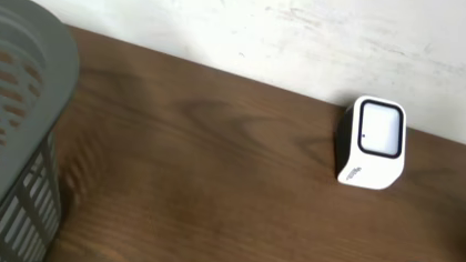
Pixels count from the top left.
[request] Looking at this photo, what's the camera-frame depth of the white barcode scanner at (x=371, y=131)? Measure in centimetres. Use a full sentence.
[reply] The depth of the white barcode scanner at (x=371, y=131) is 53.5 centimetres.
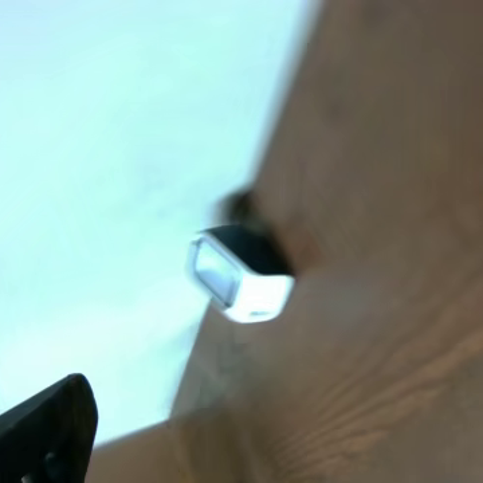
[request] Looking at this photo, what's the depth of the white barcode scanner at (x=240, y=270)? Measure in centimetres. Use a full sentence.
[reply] The depth of the white barcode scanner at (x=240, y=270) is 50.9 centimetres.
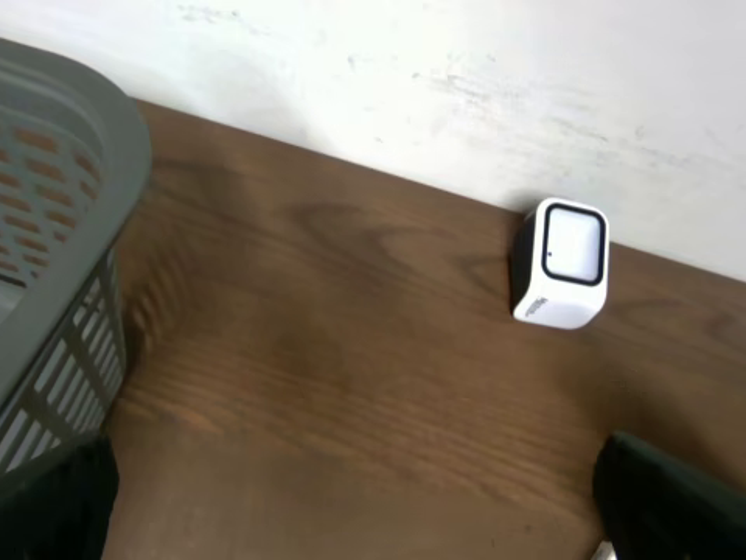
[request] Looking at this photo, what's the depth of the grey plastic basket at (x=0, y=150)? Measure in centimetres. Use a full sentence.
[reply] The depth of the grey plastic basket at (x=0, y=150) is 32.5 centimetres.
